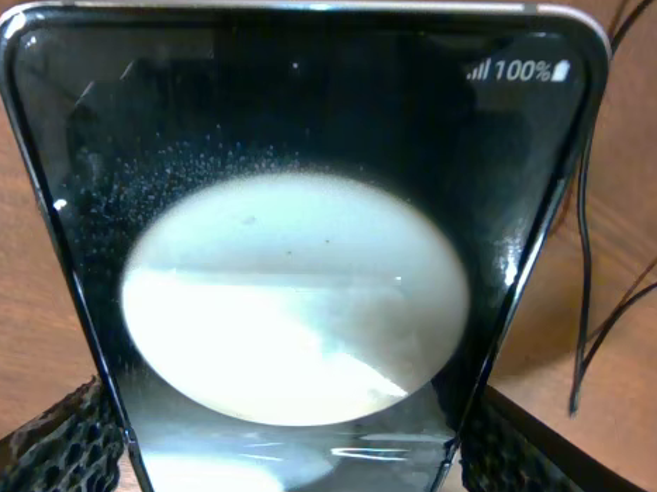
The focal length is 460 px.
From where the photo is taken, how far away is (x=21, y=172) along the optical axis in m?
0.21

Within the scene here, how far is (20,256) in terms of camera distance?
22.5cm

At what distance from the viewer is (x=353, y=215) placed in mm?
64

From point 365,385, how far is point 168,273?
0.129 feet

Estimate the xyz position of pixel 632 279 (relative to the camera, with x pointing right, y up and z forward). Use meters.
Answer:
(0.242, -0.026, 0.378)

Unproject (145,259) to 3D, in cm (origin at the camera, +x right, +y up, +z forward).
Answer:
(-2.7, -0.2, 6.6)

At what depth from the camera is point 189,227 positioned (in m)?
0.06

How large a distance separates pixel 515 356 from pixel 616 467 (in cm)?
23.9

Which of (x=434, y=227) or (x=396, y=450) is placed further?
(x=396, y=450)

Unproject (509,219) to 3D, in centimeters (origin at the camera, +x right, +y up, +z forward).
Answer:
(2.5, 0.4, 6.5)

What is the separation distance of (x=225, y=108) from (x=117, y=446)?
0.07m

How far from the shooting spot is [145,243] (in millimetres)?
65

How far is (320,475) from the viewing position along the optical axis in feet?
0.32

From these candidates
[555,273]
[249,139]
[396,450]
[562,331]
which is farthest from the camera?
[562,331]

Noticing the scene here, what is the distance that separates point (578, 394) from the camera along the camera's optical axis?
0.42m

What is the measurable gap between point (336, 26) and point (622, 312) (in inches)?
16.71

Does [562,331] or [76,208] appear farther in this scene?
[562,331]

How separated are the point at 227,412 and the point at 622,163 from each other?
0.34m

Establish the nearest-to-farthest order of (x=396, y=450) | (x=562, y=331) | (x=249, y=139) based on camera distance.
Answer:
(x=249, y=139) < (x=396, y=450) < (x=562, y=331)

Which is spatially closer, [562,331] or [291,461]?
[291,461]

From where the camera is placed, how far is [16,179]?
21.1cm

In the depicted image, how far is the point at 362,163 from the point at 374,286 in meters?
0.02

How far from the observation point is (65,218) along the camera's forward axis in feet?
0.20
